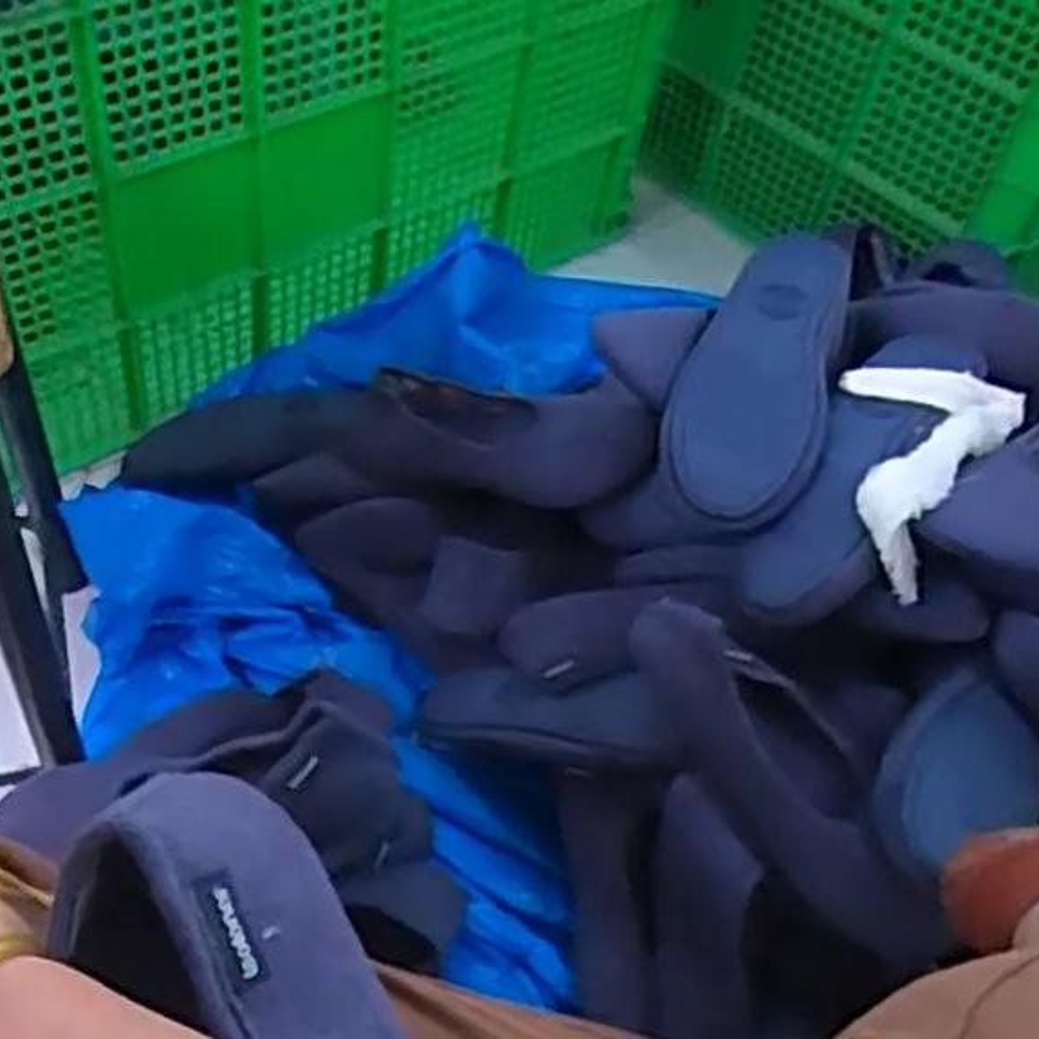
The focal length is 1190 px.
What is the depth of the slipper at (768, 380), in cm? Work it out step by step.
Edges: (811, 233), (715, 522)
Real size across the line of sight: about 21.3 cm
Apparent size = sqrt((811 - 715)^2 + (522 - 233)^2) = 305 px
Distance = focal length * real size / apparent size = 1190 * 21.3 / 305 = 83.1 cm
